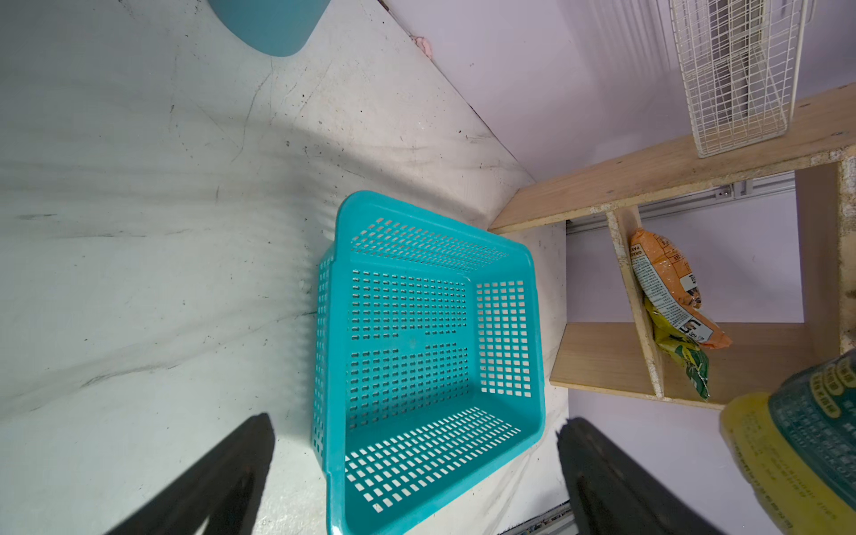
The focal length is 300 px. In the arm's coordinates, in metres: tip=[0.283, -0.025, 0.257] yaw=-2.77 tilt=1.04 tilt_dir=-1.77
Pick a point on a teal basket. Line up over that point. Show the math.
Teal basket: at (429, 374)
Where the gripper would land: (237, 400)
Gap right in the image ~ 0.240 m
Gap up in the image ~ 0.023 m
Image right, in the arm's axes = (cos(yaw), sin(yaw)) = (cos(-2.77), sin(-2.77)) = (-0.932, -0.363)
Image up, in the arm's axes = (-sin(yaw), cos(yaw)) = (0.363, -0.932)
Move = gap right * image right + gap up * image up = 0.240 * (-0.932, -0.363) + 0.023 * (0.363, -0.932) = (-0.215, -0.109) m
Target = tip + move = (0.283, -0.025) + (-0.215, -0.109) = (0.068, -0.134) m
Length of the move = sqrt((-0.215)**2 + (-0.109)**2) = 0.241 m
Lined up to begin with (within 0.02 m)? 0.241 >= 0.02, so no
